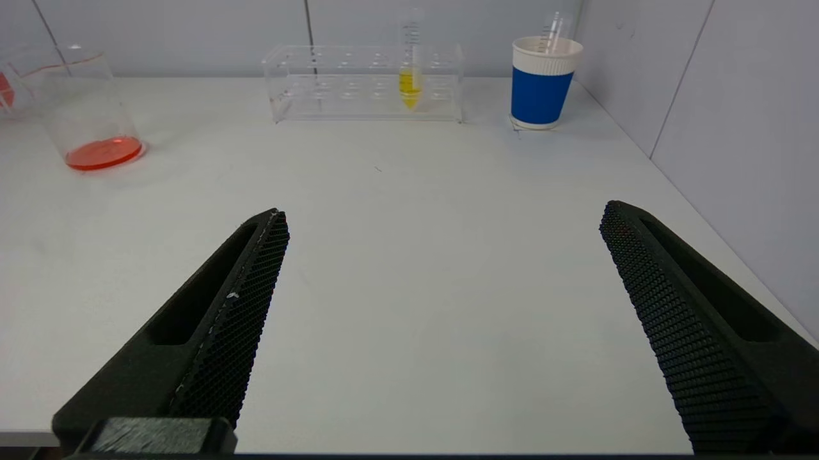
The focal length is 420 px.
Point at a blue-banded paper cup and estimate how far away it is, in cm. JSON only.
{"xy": [544, 69], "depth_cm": 45.0}
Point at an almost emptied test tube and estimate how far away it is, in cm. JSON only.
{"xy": [411, 88], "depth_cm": 50.3}
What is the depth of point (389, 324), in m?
0.274
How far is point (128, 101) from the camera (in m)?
0.580
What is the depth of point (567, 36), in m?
0.643
